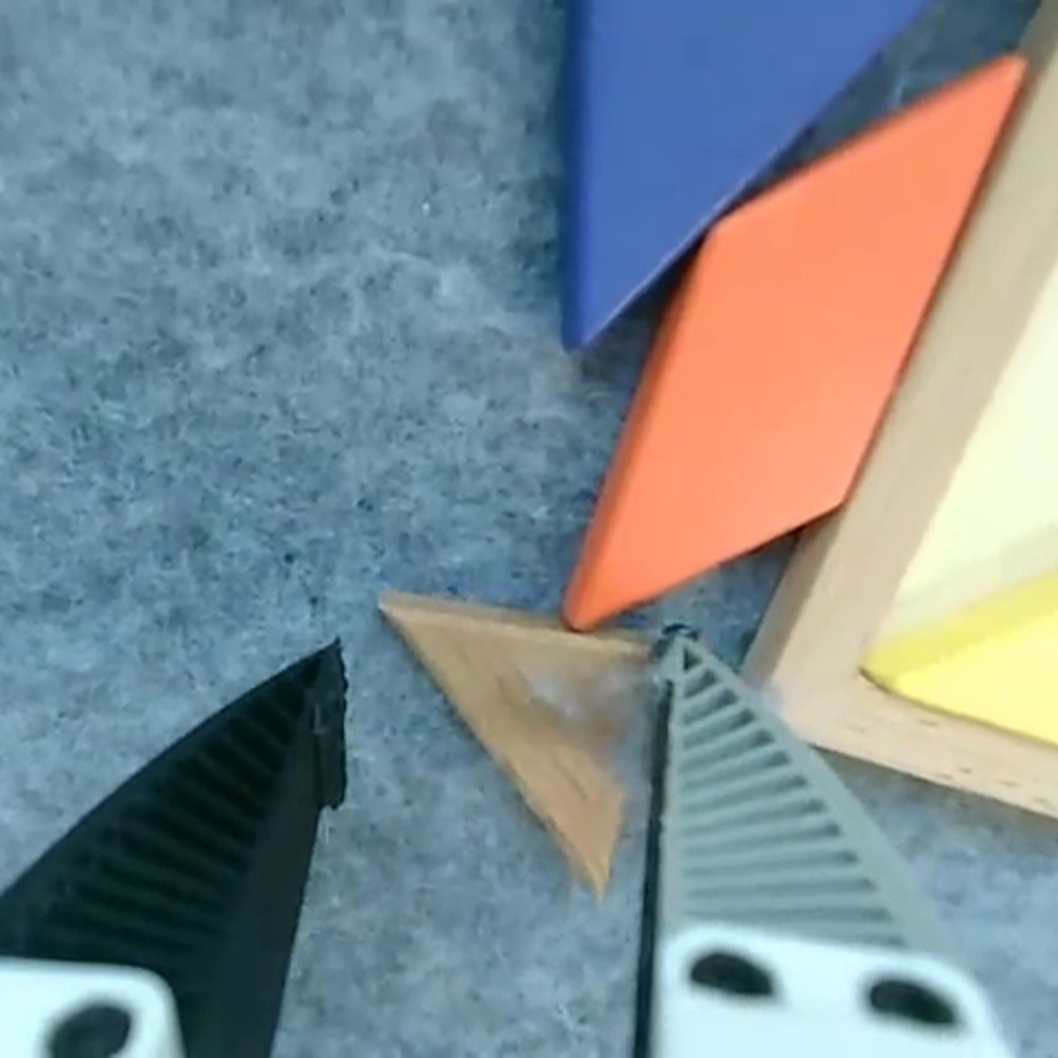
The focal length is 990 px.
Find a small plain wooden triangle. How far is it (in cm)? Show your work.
Position in the image: (541, 715)
Opposite edges: (488, 748), (641, 633)
Apparent size = √((641 − 488)² + (748 − 633)²) = 191 px
Actual size ≈ 2.5 cm
Depth = focal length × actual size ÷ apparent size = 990 × 2.5 ÷ 191 = 13.0 cm
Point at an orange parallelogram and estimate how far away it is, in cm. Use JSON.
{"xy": [794, 353], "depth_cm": 10.6}
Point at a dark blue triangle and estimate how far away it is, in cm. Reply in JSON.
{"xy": [697, 122], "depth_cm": 10.0}
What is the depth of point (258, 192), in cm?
11.2
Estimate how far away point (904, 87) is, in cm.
10.7
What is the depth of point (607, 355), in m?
0.116
